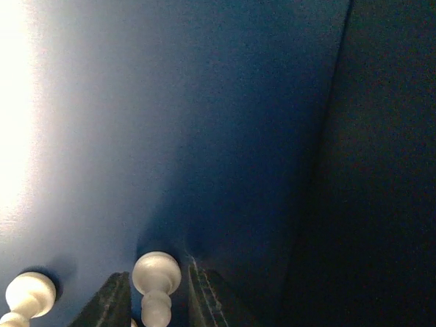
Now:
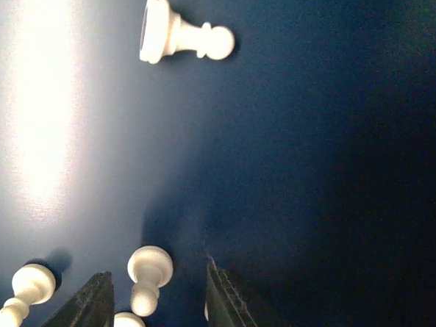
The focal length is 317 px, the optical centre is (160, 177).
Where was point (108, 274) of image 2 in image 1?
on the gripper
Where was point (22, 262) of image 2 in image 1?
out of view
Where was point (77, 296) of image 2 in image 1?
on the gripper
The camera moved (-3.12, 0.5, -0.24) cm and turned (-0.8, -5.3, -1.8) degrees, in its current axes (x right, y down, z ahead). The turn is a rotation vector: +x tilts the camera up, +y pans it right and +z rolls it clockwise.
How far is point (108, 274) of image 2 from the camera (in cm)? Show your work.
Match in image 1: it moves with the camera, so can't triangulate
Depth by eye ~ 9.0 cm
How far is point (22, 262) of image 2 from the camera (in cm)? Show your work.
Match in image 1: out of view, so can't triangulate
Depth by eye ~ 12.0 cm
